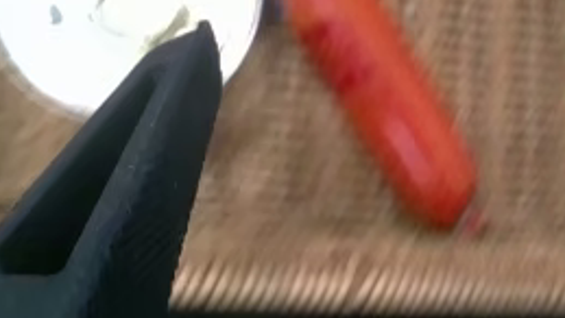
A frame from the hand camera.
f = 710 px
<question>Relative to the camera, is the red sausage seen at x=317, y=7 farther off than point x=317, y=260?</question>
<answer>yes</answer>
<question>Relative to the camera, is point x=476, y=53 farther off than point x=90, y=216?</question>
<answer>yes</answer>
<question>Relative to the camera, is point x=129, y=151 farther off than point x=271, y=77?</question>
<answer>no</answer>
